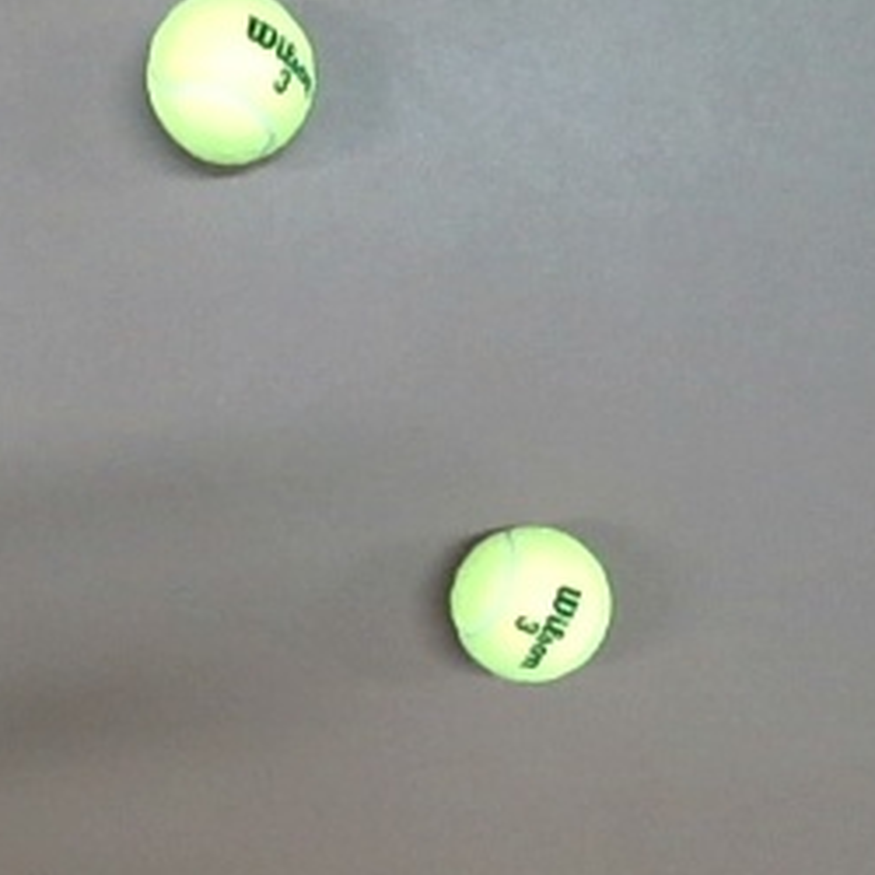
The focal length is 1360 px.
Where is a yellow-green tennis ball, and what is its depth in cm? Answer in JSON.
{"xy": [229, 54], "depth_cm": 52.1}
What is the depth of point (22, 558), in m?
0.628
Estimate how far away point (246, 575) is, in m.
0.627
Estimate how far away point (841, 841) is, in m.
0.648
